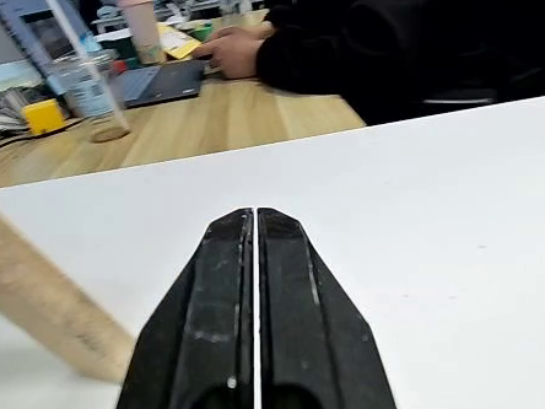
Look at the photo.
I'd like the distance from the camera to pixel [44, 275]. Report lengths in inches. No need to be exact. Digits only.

6

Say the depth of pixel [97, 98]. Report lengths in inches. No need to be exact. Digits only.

22

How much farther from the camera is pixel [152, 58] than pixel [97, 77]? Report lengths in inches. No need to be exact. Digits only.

20

